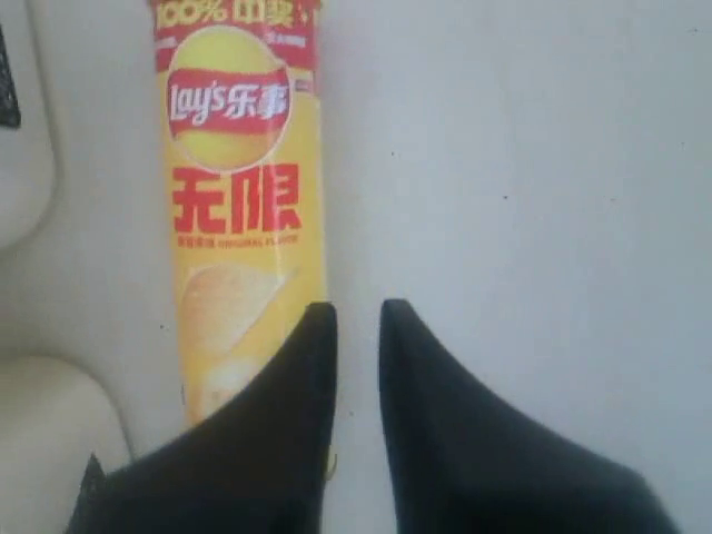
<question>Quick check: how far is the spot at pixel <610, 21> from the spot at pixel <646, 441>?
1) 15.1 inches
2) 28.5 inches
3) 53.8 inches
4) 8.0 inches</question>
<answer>4</answer>
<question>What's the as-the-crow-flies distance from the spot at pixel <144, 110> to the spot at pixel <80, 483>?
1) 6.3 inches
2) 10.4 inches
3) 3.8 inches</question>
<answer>2</answer>
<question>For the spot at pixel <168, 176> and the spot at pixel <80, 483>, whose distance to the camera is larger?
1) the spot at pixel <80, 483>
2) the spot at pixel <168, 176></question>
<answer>2</answer>
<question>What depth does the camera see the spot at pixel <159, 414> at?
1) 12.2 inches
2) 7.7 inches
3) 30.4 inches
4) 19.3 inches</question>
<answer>1</answer>
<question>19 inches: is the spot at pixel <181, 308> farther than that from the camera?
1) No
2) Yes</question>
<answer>1</answer>
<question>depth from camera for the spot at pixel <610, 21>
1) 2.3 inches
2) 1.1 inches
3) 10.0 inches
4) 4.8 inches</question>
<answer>3</answer>
